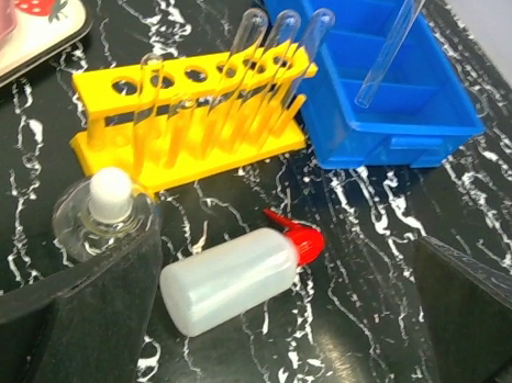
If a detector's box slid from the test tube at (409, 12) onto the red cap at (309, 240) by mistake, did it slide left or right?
left

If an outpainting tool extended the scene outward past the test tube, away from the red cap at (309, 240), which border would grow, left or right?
right

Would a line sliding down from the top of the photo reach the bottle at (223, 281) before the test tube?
no

